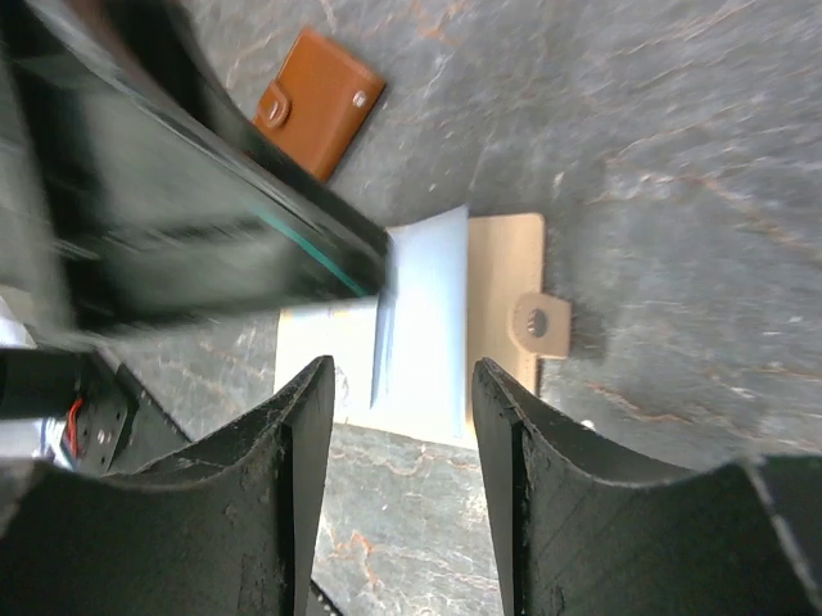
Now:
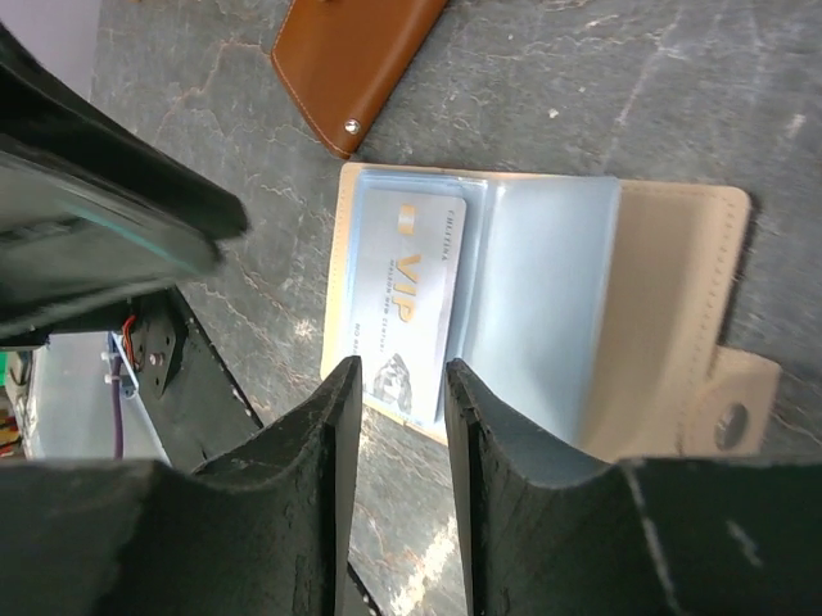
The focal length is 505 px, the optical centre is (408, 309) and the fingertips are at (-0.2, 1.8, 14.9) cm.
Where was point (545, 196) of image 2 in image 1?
[427, 229]
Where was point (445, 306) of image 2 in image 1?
[373, 319]
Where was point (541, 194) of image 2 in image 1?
[425, 228]
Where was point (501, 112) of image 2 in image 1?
[399, 189]
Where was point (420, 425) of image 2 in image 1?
[358, 419]
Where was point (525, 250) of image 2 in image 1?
[422, 268]
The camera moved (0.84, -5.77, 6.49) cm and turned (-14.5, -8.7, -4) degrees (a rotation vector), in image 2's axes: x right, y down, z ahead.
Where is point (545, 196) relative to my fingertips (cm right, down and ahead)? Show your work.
In image 1: (427, 229)
Lens distortion: small
Without the rotation = (427, 229) rotated by (14.5, 8.7, 4) degrees = (521, 91)
Shift in y = 91 - 196 = -105 px
Pixels from centre = 91 - 309 = -218 px
Depth = (focal length * move down - pixels from centre * move ahead) / shift = (505 * (-5.77) - (-218) * 6.49) / (-105) = (-2913.85 - (-1414.82)) / (-105) = -1499.03 / (-105) = 14.3 cm
Right of the camera = (x - centre x) * depth / focal length = (545 - 408) * 14.3 / 505 = 3.9 cm
Down from the camera = (y - centre y) * depth / focal length = (196 - 309) * 14.3 / 505 = -3.2 cm
From the fingertips = (right, down, depth) - fingertips = (3.9, -3.2, 14.3) - (-0.2, 1.8, 14.9) = (4.1, -5.0, -0.6) cm
Would the fingertips close on that exact spot? no
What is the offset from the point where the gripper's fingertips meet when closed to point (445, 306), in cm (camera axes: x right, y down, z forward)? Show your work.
In image 1: (373, 319)
Lens distortion: small
Without the rotation = (373, 319) rotated by (14.5, 8.7, 4) degrees = (454, 189)
Shift in y = 189 - 306 = -117 px
Pixels from centre = 189 - 309 = -120 px
Depth = (focal length * move down - pixels from centre * move ahead) / shift = (505 * (-5.77) - (-120) * 6.49) / (-117) = (-2913.85 - (-778.8)) / (-117) = -2135.05 / (-117) = 18.2 cm
Right of the camera = (x - centre x) * depth / focal length = (445 - 408) * 18.2 / 505 = 1.3 cm
Down from the camera = (y - centre y) * depth / focal length = (306 - 309) * 18.2 / 505 = -0.1 cm
From the fingertips = (right, down, depth) - fingertips = (1.3, -0.1, 18.2) - (-0.2, 1.8, 14.9) = (1.5, -1.9, 3.3) cm
Would the fingertips close on that exact spot? no
